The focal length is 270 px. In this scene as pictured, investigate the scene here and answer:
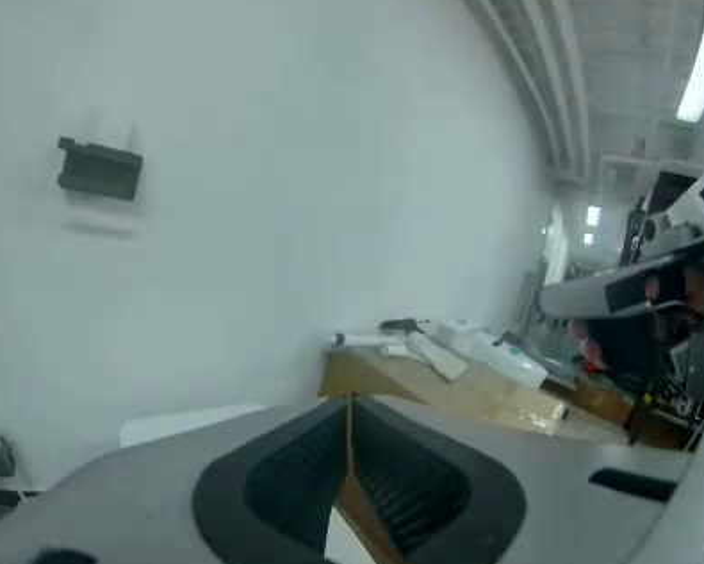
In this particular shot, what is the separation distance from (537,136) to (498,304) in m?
1.70

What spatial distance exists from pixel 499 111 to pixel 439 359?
5.452 ft

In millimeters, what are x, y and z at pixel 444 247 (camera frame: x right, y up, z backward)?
(510, 187, -1428)

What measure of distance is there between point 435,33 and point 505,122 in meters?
0.96

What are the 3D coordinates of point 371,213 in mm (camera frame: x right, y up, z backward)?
(76, 260, -995)

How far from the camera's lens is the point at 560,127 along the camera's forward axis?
6.301ft

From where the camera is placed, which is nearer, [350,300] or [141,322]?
[141,322]

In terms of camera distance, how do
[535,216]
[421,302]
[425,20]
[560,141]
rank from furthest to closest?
[535,216] → [560,141] → [421,302] → [425,20]

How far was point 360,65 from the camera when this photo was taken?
75.2 centimetres

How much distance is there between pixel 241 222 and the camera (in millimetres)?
683

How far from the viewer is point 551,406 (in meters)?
0.87

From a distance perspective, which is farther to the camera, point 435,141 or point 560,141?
point 560,141

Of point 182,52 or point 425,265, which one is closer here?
point 182,52

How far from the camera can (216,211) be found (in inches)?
24.69

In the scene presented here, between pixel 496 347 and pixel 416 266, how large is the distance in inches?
47.45

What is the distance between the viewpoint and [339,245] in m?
0.94

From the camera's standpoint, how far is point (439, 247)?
1390mm

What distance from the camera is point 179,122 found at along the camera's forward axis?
19.45 inches

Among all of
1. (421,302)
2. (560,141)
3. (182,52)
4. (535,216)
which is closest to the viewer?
(182,52)

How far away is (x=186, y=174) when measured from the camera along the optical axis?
0.55 metres

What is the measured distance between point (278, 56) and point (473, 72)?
1.21 m

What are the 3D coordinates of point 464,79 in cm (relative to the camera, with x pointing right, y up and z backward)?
(60.9, 106.2, -114.9)

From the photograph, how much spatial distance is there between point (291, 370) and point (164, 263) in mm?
586
